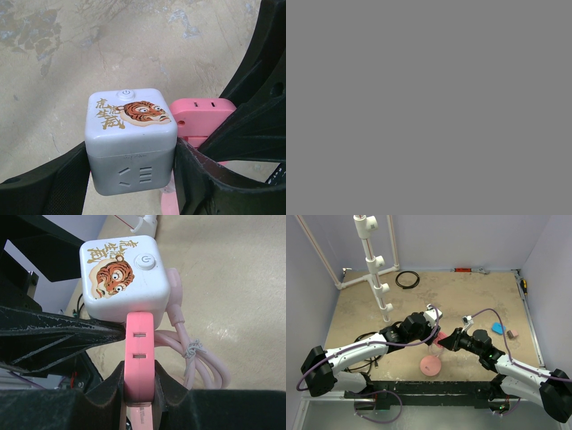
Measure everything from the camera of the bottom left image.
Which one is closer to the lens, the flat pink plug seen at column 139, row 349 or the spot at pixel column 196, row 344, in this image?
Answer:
the flat pink plug seen at column 139, row 349
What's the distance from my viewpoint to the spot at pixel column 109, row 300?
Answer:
~119mm
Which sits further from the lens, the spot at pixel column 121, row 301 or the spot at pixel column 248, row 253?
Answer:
the spot at pixel column 248, row 253
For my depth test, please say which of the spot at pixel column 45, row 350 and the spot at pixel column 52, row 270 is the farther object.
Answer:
the spot at pixel column 52, row 270
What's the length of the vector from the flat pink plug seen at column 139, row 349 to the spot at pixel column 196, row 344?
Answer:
~53mm
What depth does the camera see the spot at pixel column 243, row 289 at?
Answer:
~241mm
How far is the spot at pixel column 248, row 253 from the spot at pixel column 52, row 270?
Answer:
~234mm
